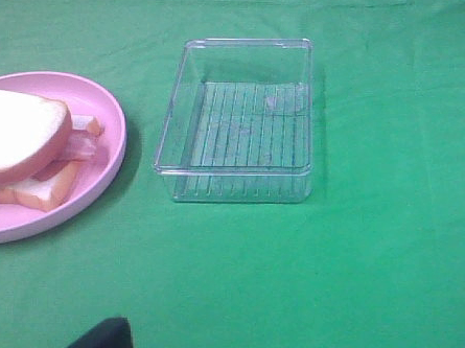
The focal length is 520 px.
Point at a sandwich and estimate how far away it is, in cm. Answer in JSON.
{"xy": [27, 147], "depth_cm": 43.3}
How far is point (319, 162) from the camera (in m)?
0.49
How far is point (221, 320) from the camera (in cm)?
39.0
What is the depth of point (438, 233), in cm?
44.0
